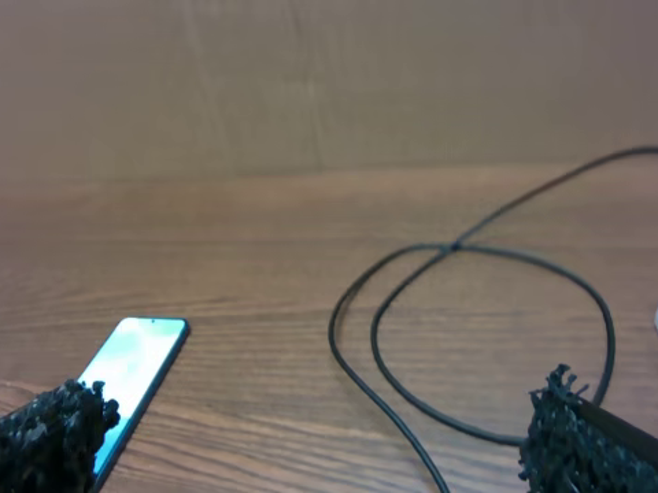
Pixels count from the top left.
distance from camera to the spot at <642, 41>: 44.8 centimeters
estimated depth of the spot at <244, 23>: 52.9 centimeters
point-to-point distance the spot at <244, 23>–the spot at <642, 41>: 42.9 centimeters
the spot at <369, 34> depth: 50.5 centimeters
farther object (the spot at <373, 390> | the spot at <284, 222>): the spot at <284, 222>
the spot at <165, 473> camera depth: 30.2 centimeters
